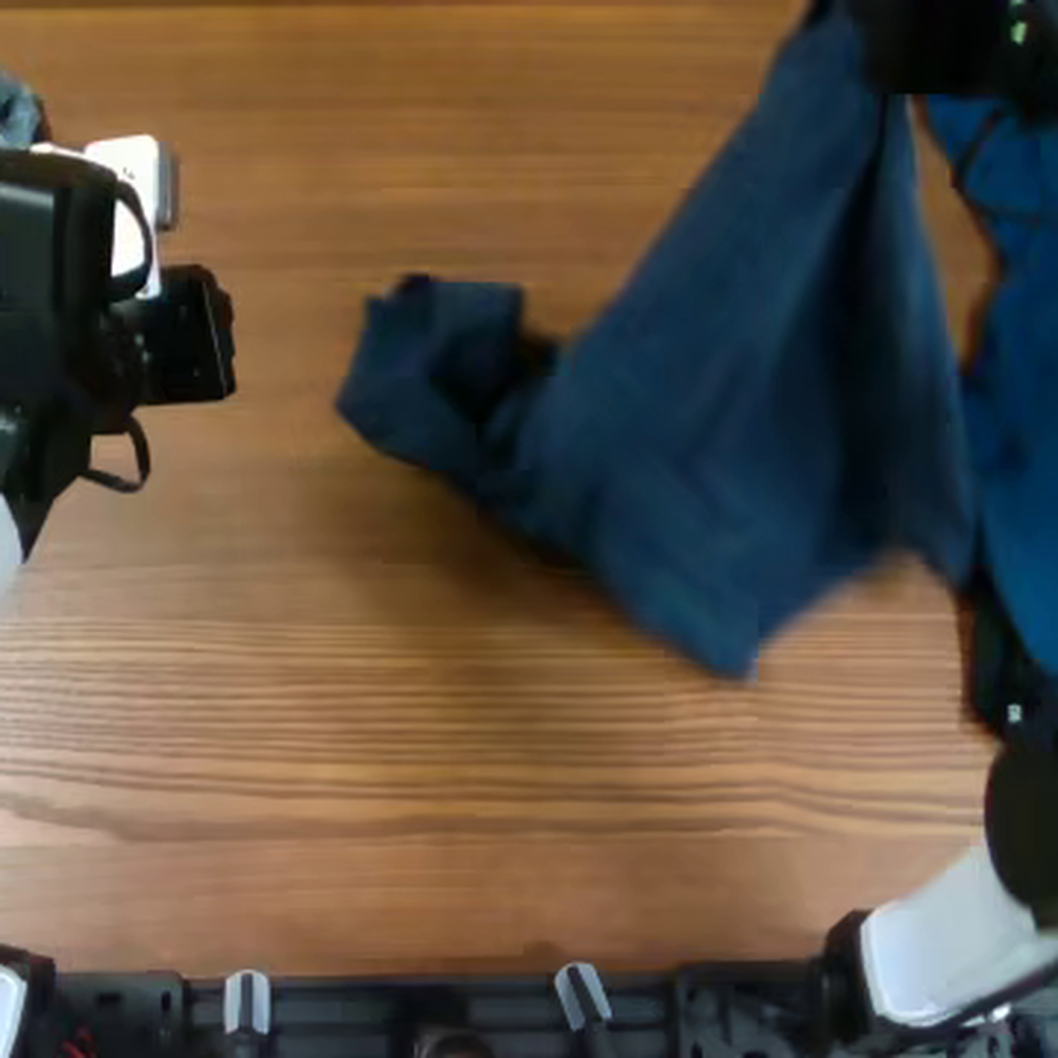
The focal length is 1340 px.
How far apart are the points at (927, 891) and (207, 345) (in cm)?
43.2
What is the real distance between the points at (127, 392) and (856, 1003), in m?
0.487
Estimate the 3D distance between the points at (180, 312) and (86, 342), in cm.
7.1
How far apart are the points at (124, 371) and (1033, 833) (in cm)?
42.4
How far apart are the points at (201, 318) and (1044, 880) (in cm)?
43.6
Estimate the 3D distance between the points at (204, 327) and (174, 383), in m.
0.034
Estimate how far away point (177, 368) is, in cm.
67.2
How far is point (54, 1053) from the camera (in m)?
0.723
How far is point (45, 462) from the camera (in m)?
0.519
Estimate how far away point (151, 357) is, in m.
0.650
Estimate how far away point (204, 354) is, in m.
0.665
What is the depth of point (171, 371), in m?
0.674
